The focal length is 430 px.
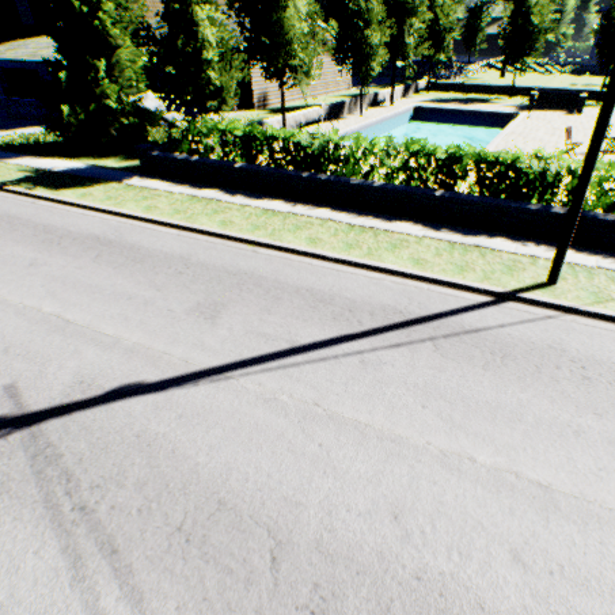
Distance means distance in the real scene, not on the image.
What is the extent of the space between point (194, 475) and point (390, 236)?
7.79 m

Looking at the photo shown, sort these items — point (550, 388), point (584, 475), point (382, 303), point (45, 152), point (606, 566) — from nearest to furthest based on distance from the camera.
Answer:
point (606, 566)
point (584, 475)
point (550, 388)
point (382, 303)
point (45, 152)

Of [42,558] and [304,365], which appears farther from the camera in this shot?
[304,365]

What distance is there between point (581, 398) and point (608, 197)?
6.68 meters

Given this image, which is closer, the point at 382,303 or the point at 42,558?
the point at 42,558

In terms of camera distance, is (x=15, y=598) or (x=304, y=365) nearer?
(x=15, y=598)

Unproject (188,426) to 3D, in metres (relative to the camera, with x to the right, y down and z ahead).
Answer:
(-1.56, 1.61, 5.78)

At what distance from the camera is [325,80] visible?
1472 inches

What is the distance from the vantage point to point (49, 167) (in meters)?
17.6

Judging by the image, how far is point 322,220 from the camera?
12118mm

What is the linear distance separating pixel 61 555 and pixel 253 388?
9.56ft

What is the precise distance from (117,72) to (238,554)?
20878 millimetres

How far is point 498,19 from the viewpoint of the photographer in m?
80.2

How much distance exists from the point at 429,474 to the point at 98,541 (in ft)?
11.9

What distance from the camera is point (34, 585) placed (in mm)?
4104

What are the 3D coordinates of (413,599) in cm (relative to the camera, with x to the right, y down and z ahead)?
(98, 270, 369)

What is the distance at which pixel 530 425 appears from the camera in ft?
17.9

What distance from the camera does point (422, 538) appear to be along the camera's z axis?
13.8 feet

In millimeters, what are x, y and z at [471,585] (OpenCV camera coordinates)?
(1557, 2643, 3753)

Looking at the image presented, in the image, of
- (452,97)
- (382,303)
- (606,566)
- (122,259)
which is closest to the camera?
(606,566)

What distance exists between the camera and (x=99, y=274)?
32.2 ft

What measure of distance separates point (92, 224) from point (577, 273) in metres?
12.2

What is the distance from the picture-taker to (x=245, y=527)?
14.6 feet
